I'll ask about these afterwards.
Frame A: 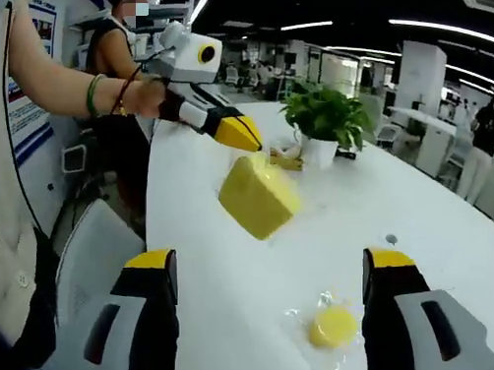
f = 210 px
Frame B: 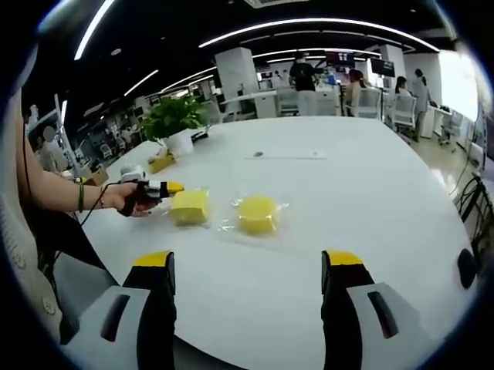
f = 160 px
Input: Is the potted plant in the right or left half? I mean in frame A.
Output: Right
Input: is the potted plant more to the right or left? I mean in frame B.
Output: Left
